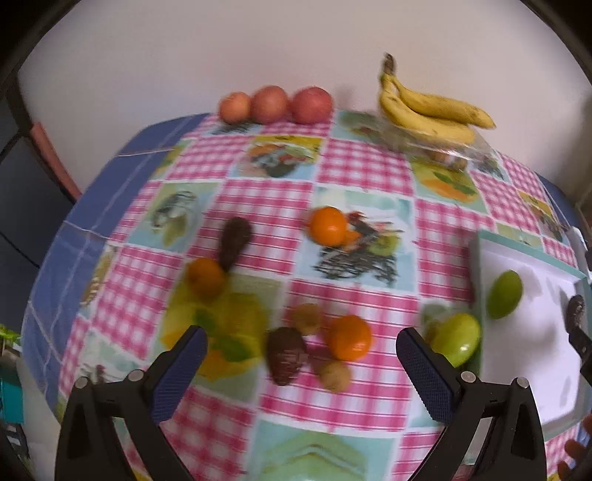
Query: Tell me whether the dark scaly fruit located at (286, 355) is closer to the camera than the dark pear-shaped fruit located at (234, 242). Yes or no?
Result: Yes.
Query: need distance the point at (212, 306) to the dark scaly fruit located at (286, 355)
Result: 3.6 in.
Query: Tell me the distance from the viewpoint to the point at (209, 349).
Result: 7.1 in.
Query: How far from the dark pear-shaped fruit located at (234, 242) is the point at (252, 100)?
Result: 11.9 in.
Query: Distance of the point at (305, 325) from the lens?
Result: 6.7 in.
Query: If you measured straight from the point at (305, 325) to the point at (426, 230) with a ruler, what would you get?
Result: 6.7 in.
